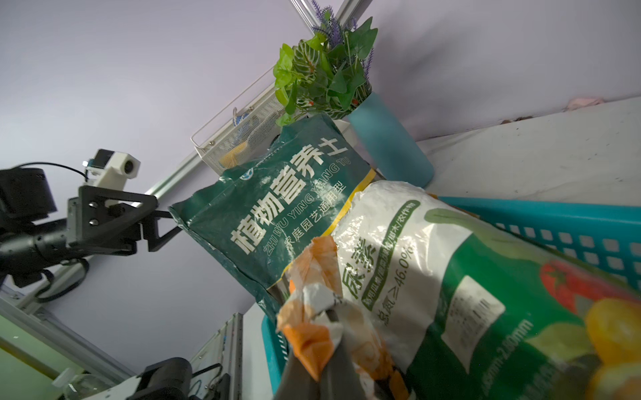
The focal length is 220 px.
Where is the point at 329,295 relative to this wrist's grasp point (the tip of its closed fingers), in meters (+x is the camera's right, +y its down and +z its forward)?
(0.005, -0.009, 0.004)

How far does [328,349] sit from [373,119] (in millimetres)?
430

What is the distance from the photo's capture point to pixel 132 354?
2.064 feet

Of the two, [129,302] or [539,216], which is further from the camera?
[129,302]

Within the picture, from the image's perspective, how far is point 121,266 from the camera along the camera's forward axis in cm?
59.9

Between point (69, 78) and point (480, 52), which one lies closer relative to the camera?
point (480, 52)

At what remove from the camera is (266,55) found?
65.9 centimetres

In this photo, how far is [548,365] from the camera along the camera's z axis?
83mm

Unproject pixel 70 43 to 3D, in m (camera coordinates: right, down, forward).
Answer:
(-0.574, -0.330, 0.523)

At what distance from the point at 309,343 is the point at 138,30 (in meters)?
0.787

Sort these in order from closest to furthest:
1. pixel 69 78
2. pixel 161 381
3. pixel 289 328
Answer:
pixel 289 328 → pixel 161 381 → pixel 69 78

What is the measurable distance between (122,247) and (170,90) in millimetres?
442

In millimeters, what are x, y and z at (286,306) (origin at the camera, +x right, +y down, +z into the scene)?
(-12, 43, 92)

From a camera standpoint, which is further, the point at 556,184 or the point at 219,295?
the point at 219,295

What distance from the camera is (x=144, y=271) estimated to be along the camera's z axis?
2.023 ft

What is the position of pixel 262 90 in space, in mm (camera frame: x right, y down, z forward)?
(-157, -284, 654)

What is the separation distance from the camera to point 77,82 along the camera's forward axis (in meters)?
0.531

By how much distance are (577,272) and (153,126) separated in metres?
0.755

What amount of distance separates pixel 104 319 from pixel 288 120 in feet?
2.287

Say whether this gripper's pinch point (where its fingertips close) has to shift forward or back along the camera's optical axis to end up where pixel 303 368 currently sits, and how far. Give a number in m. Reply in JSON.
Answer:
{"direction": "back", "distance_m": 0.031}

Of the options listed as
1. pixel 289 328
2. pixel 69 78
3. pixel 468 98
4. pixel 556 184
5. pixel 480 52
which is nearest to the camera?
pixel 289 328

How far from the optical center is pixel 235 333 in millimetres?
604

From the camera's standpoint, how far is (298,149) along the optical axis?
0.877ft

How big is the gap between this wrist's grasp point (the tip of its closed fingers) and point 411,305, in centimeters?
8.0

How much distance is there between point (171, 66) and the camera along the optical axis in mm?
589

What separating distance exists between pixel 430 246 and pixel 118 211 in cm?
38.0

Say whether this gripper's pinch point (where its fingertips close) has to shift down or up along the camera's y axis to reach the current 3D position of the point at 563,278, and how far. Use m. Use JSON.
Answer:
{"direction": "up", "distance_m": 0.017}
